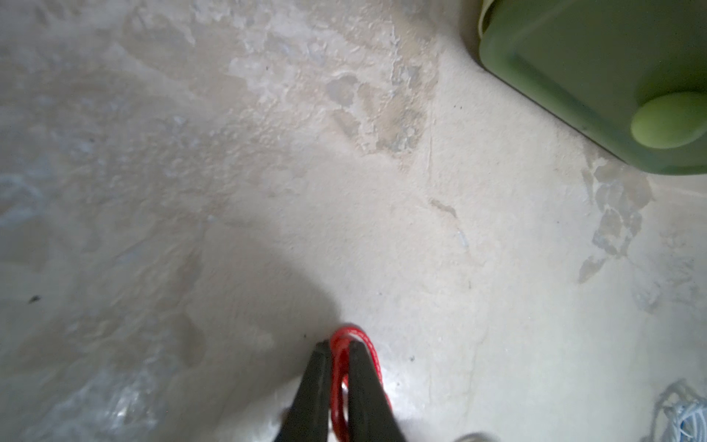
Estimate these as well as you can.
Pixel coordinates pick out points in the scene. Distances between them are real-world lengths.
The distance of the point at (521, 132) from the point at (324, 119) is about 4.6 in.
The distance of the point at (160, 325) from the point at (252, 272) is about 1.2 in.
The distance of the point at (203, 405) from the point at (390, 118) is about 4.8 in.
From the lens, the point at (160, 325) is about 3.1 in away.
